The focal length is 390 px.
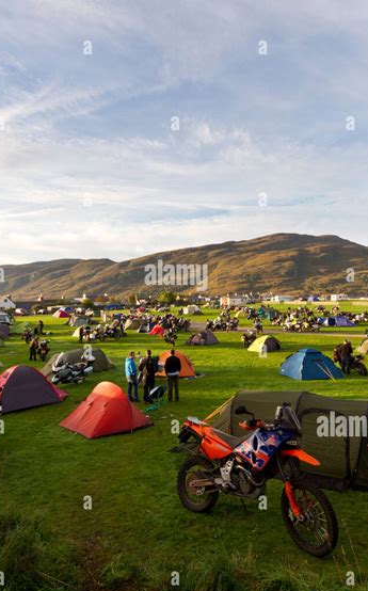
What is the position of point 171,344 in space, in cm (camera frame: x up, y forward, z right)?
(-403, 3140, -105)

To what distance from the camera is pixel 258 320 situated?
4579 centimetres

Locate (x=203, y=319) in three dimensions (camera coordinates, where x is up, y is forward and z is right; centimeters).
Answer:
(-380, 5816, 282)

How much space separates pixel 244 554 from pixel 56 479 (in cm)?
417

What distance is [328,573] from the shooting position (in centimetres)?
464

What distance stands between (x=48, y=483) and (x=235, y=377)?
38.3ft

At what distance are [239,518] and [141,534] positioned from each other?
1.57 meters

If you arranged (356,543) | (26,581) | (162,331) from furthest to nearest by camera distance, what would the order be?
(162,331), (356,543), (26,581)

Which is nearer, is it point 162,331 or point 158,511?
point 158,511

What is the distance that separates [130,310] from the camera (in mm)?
79416

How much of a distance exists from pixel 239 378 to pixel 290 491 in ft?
41.3

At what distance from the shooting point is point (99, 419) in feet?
32.5

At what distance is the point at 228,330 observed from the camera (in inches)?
1599

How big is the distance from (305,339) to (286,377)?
634 inches

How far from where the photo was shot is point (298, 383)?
629 inches

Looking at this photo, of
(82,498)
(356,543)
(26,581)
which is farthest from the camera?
(82,498)

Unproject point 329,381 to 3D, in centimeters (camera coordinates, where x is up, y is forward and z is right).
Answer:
(-363, 1630, 602)

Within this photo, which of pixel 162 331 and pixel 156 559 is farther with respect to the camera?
pixel 162 331

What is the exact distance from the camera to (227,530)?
5744 mm

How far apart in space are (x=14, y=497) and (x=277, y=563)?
4633 millimetres

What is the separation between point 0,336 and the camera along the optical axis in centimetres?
3718

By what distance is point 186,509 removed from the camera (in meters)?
6.40
